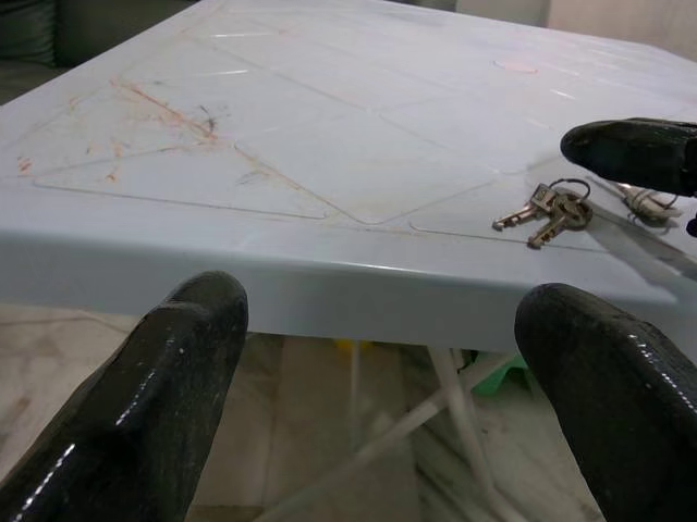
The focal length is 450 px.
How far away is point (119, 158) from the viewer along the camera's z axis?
0.715 feet

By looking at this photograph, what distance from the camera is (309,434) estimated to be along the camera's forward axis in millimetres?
846

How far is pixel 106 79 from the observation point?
0.30m

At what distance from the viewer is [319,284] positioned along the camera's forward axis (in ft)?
0.58

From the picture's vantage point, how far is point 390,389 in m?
0.94

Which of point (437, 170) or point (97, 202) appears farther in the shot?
point (437, 170)

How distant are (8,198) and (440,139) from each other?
0.779 feet

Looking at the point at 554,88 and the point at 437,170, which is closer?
the point at 437,170

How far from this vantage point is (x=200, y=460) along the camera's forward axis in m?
0.08

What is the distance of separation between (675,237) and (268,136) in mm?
231

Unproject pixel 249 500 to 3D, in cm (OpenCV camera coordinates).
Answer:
(-17.6, 42.9, 76.8)

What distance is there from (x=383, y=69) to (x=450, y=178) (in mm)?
217

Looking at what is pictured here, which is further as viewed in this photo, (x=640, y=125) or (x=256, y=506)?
(x=256, y=506)

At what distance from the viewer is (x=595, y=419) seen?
74 millimetres

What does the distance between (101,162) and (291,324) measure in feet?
0.41

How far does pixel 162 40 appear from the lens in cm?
40.0

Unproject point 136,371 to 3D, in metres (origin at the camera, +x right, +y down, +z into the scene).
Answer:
(-0.030, 0.016, 0.061)
